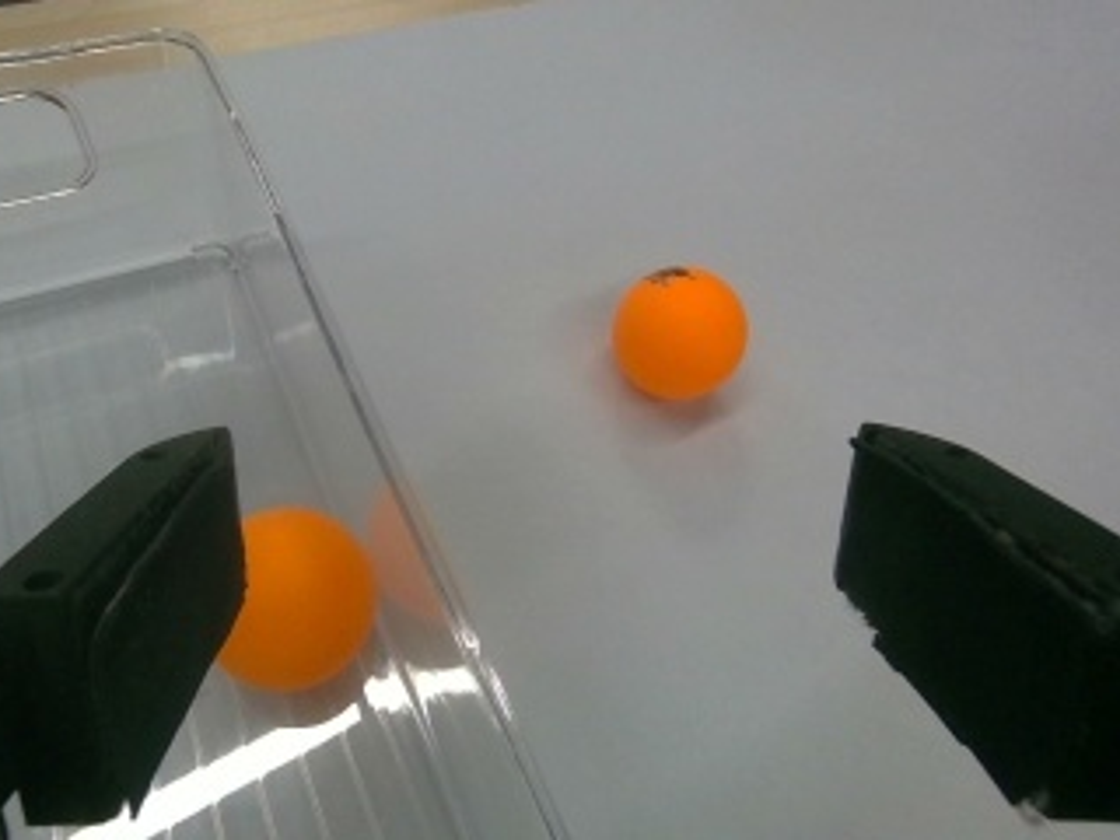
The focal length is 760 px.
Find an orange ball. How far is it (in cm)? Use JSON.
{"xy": [295, 593], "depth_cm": 16.0}
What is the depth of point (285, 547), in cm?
16.2
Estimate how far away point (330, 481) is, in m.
0.218
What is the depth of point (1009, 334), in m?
0.275
